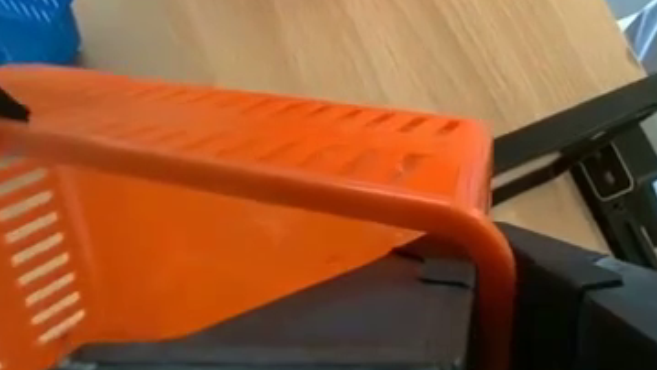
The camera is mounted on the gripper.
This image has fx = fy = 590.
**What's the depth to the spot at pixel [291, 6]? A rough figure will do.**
0.28m

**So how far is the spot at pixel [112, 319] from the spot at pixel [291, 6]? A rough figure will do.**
0.16m

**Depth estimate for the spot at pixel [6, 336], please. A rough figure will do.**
0.20m

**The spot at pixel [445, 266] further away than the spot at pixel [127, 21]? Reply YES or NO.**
NO

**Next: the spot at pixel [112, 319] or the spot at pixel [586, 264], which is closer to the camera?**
The spot at pixel [586, 264]

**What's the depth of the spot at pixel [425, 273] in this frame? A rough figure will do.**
0.07m

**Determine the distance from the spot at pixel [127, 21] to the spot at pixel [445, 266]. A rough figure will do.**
0.42m

